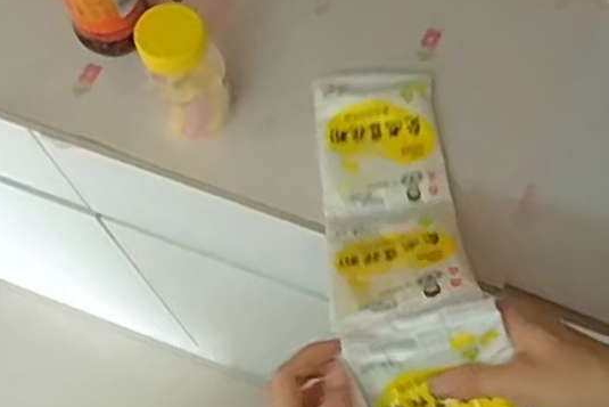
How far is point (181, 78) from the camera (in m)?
0.505
